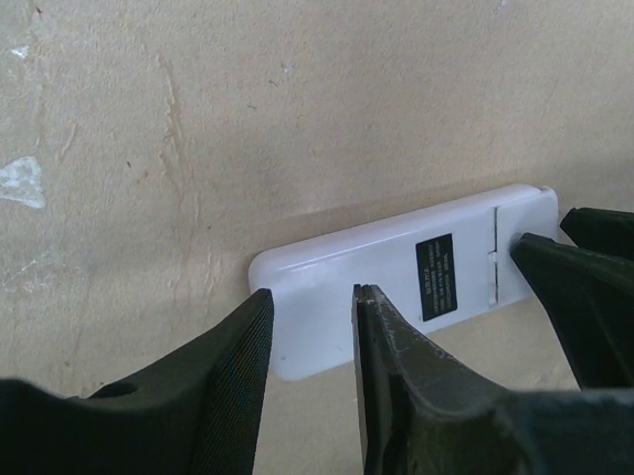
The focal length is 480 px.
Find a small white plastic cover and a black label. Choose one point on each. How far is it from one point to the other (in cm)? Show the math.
Small white plastic cover: pixel (312, 270), depth ≈ 17.7 cm
Black label: pixel (435, 249), depth ≈ 19.3 cm
Gap in the image plane ≈ 5.0 cm
Depth gap = 19.3 − 17.7 = 1.6 cm
Total distance = √(gap in the image plane² + depth gap²) = √(5.0² + 1.6²) = 5.2 cm
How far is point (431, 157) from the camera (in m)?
0.201
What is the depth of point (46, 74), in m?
0.149
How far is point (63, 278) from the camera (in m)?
0.168
